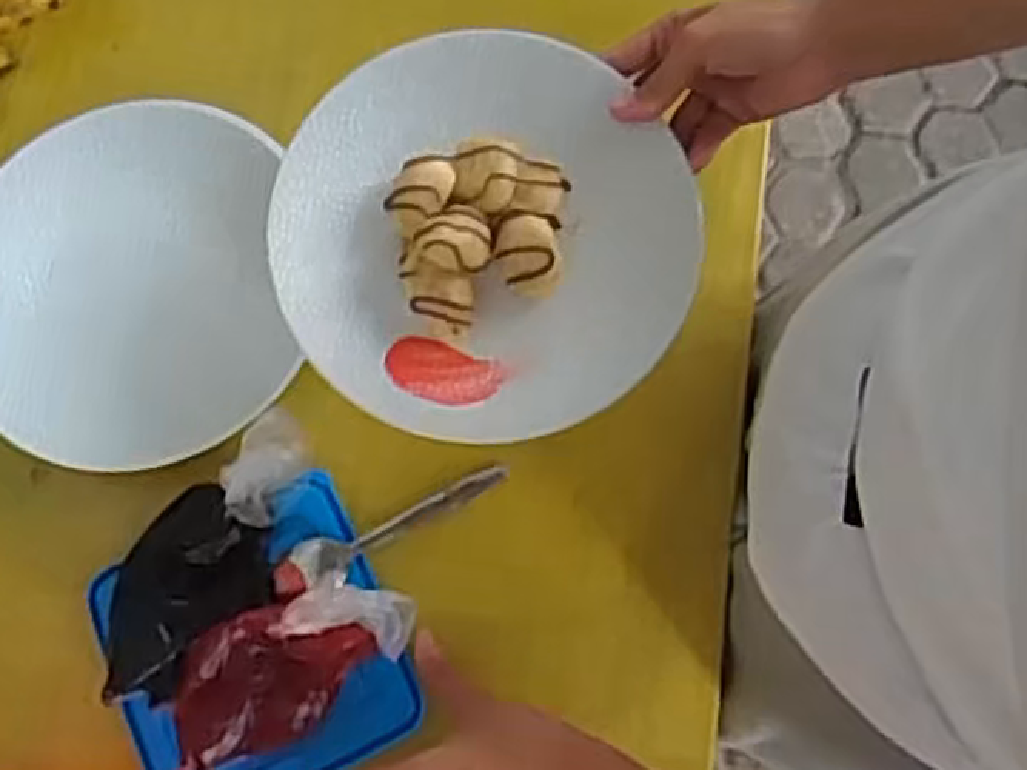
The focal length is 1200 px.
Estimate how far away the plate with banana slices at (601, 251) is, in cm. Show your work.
Opposite edges: (267, 237), (703, 237)
Physical size ~ 20.9 cm
Size in the image = 703 - 267 = 436 px
Distance from the camera = focal length * physical size / size in the image = 1200 * 20.9 / 436 = 57.5 cm
